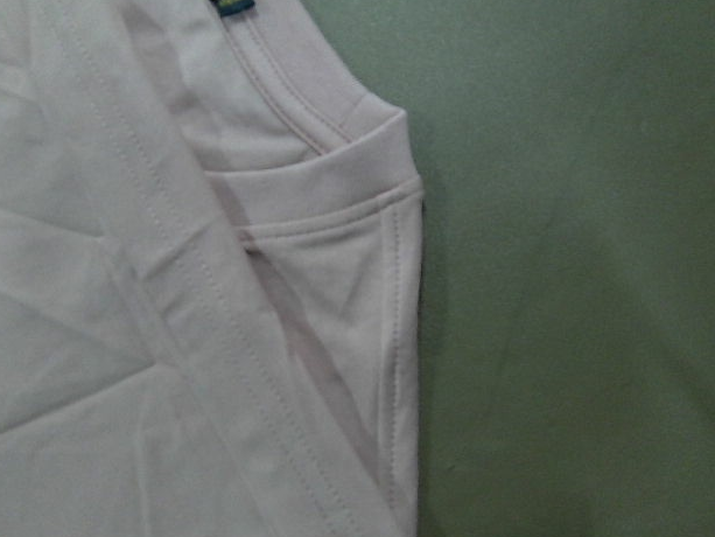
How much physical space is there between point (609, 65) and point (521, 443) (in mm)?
107

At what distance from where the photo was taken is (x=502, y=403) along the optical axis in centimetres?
14.7

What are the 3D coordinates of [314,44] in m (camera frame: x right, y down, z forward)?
(-0.013, -0.065, 0.157)

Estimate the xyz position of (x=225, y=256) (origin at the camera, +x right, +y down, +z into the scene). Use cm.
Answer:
(-3.6, -0.3, 15.0)

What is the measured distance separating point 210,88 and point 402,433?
0.370 feet

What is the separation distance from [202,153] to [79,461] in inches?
3.76

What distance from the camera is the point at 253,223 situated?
154 mm

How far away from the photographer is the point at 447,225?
152 mm

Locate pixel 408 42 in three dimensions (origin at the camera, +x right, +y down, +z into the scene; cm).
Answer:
(1.5, -6.5, 15.5)

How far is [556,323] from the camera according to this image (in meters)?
0.147

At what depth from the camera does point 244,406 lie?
0.148m

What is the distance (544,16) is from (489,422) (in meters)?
0.115

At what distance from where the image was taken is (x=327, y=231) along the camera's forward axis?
152 millimetres

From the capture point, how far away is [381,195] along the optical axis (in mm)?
150

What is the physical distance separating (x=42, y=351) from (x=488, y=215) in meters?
0.134

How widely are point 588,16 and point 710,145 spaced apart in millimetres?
49

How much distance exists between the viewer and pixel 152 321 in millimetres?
154

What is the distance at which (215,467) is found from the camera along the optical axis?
0.495ft
